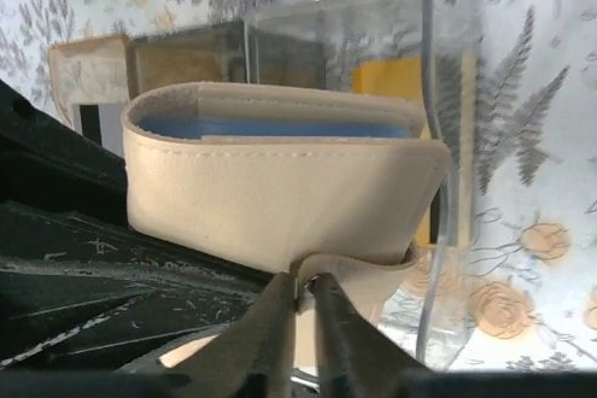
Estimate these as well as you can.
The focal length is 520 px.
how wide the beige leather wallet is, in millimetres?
About 50 mm.
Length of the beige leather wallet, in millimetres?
About 78 mm.
